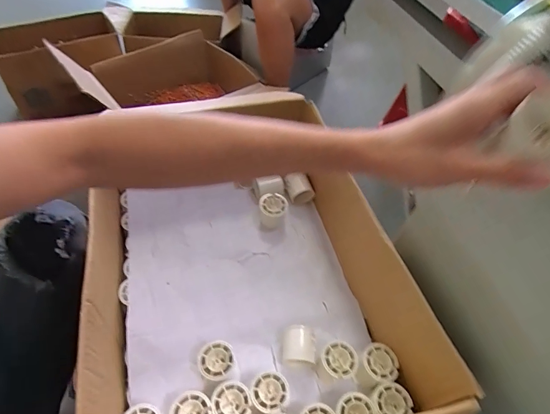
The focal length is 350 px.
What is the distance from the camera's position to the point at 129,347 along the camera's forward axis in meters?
0.556

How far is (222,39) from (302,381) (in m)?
1.251

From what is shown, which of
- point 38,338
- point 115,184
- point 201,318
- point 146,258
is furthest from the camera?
point 146,258

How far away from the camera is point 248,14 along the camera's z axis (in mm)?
1410

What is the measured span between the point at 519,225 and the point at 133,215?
2.236ft

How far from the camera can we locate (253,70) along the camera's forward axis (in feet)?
4.716

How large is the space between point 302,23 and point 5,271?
3.446ft

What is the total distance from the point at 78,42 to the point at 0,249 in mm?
1096

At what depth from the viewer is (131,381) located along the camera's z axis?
1.741ft

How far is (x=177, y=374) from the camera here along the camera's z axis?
544 millimetres

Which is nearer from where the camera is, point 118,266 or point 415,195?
point 415,195

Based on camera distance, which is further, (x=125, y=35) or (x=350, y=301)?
(x=125, y=35)

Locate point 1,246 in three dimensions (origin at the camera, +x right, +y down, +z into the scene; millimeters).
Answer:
(-331, 48, 427)

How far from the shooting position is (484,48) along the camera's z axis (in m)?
0.358

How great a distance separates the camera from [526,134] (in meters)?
0.255

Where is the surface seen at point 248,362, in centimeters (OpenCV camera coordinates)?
(-4.3, 24.8, 56.5)

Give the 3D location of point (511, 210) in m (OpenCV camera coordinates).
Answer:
(0.325, 0.005, 0.491)

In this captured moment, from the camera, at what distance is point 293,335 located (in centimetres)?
55.4

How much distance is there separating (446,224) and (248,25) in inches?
43.00

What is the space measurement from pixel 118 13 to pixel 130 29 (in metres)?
0.143

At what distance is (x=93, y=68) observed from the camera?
1.167 metres

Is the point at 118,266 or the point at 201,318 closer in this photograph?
the point at 201,318

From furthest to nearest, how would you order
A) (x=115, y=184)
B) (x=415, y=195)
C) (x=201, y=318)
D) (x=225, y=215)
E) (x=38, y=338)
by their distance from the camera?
(x=225, y=215), (x=201, y=318), (x=415, y=195), (x=38, y=338), (x=115, y=184)
